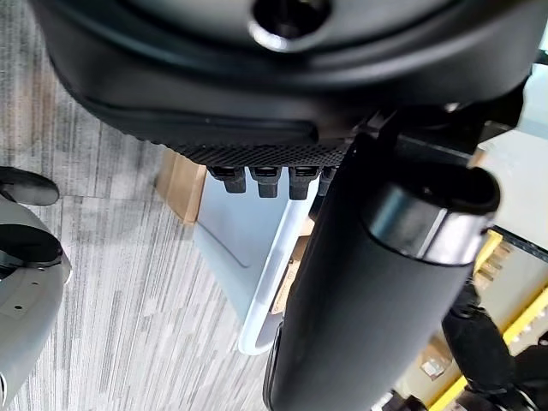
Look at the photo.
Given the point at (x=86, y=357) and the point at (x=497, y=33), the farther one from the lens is the point at (x=86, y=357).
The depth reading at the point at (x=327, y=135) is 5.6 cm.
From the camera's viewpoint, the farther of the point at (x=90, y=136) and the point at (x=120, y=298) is the point at (x=120, y=298).
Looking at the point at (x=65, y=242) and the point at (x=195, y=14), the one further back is the point at (x=65, y=242).
